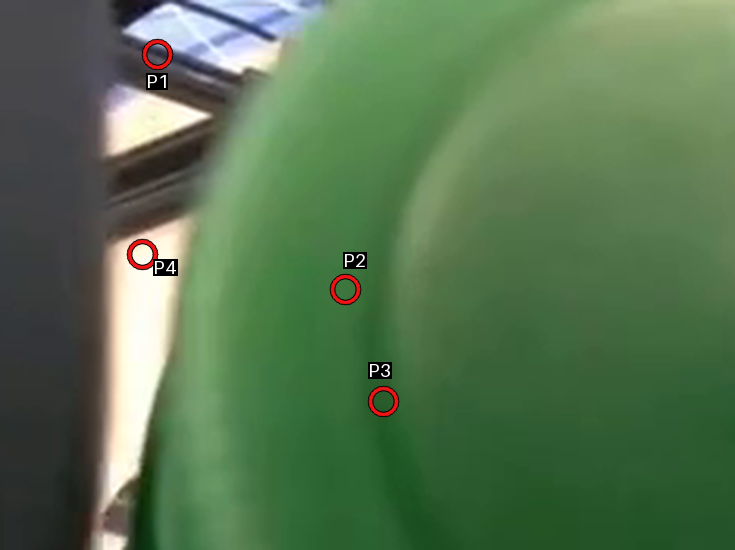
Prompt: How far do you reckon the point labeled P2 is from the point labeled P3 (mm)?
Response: 7mm

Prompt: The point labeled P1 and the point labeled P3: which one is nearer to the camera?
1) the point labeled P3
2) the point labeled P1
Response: 1

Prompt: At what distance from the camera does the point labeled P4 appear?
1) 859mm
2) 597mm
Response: 2

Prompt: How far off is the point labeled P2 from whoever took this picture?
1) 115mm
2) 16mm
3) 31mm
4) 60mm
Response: 4

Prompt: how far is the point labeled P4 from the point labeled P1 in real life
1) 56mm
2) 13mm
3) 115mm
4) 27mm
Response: 3

